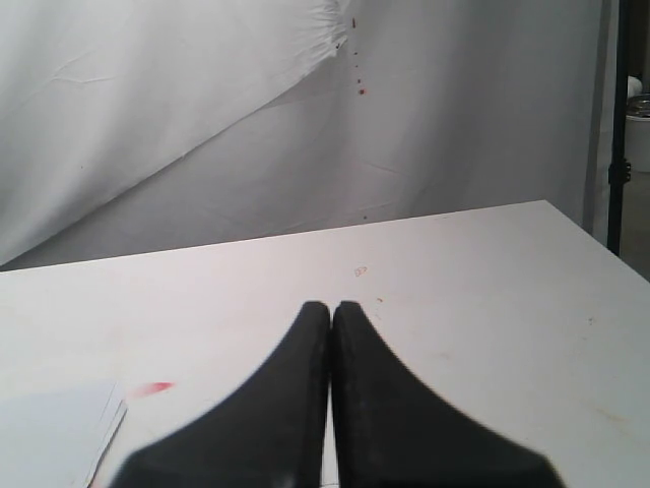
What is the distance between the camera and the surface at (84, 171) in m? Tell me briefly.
Approximately 0.918 metres.

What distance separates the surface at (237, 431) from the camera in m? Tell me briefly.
0.063 metres.

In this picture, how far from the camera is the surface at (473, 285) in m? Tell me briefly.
0.537 metres, roughly.

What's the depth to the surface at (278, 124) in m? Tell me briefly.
The camera is 0.908 metres from the surface at (278, 124).

